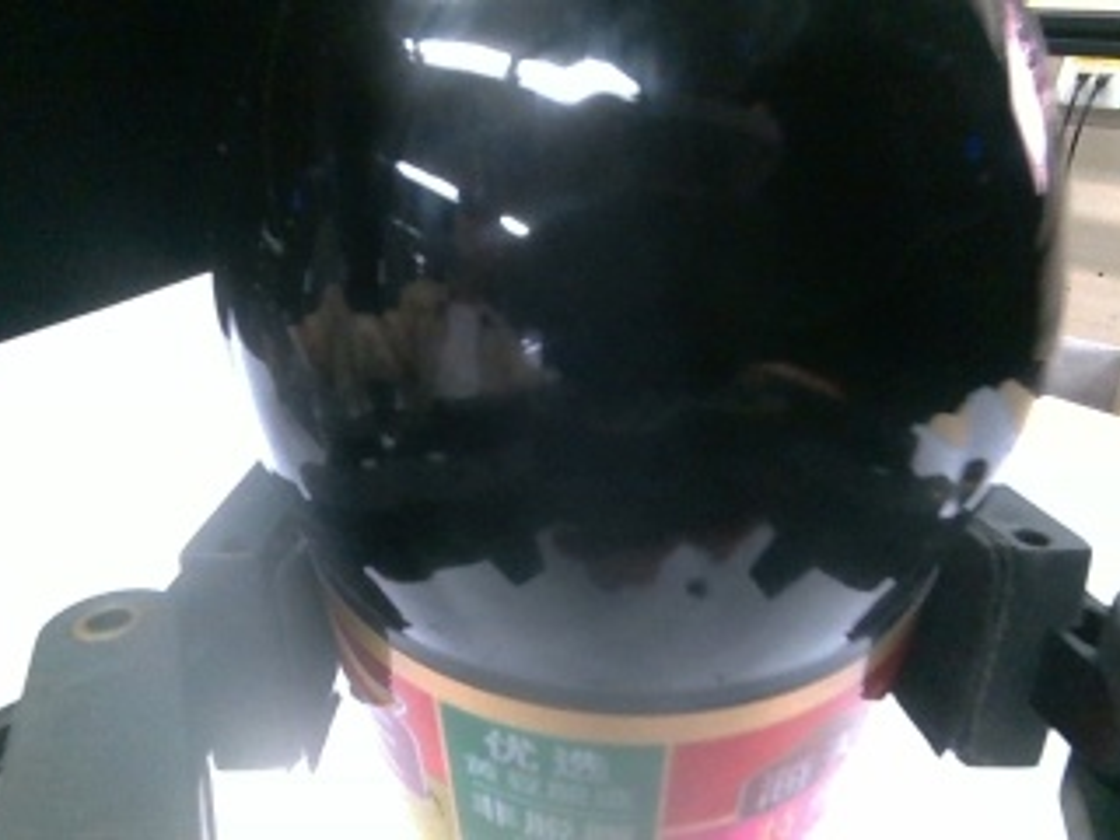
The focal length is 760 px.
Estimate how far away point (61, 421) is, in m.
0.33
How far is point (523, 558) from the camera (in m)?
0.06
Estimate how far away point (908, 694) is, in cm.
9.0
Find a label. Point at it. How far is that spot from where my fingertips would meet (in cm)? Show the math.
Where the fingertips would meet: pixel (583, 477), depth ≈ 11.2 cm
Label: pixel (516, 768), depth ≈ 7.1 cm
Ahead = object depth - fingertip depth = 7.1 - 11.2 = -4.1 cm
Right of the fingertips ≈ -1.0 cm
Down from the fingertips ≈ 2.4 cm
Straight-line distance = √(ahead² + right² + down²) = √((-4.1)² + (-1.0)² + 2.4²) = 4.9 cm
